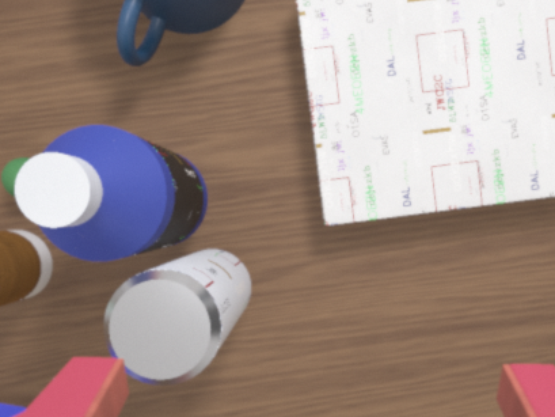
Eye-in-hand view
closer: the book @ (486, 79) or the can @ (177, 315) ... can
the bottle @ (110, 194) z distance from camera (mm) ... 240
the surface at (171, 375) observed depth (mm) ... 236
